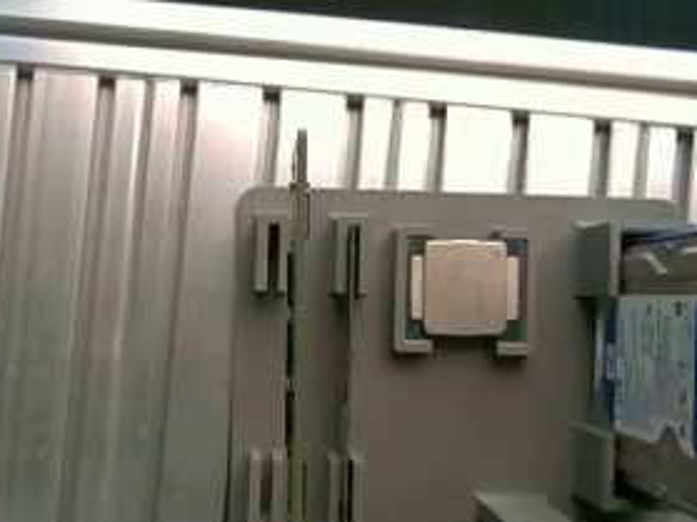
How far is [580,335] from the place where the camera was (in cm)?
47.7

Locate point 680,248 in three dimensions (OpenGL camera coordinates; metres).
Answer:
(0.125, 0.004, -0.389)

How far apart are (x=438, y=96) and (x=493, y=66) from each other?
1.22 inches

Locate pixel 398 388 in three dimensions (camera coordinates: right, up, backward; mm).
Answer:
(23, -60, -465)

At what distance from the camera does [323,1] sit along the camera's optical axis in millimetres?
1341

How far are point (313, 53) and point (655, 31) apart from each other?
103.8 cm

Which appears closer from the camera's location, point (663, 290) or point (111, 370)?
point (663, 290)

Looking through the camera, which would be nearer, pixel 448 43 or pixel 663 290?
pixel 663 290

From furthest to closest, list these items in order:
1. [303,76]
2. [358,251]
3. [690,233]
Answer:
[303,76] → [358,251] → [690,233]

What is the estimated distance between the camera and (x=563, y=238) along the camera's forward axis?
47.8 cm

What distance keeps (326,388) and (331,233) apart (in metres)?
0.07

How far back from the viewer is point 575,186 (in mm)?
486

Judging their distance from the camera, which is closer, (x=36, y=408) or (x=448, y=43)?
(x=36, y=408)

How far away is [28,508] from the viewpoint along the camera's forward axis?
1.470ft

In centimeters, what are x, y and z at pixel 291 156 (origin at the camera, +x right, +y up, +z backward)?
(-2.8, 5.0, -47.4)

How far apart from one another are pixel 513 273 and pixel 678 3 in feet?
3.54

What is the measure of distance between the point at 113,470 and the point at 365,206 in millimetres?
173

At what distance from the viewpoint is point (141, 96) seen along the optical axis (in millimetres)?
467

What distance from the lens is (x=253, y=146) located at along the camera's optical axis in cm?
47.1

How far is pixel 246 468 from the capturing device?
17.98 inches

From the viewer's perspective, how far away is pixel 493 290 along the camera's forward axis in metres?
0.46

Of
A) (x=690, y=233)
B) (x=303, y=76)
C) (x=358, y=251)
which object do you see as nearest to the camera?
(x=690, y=233)

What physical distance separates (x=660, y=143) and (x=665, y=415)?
0.507 feet
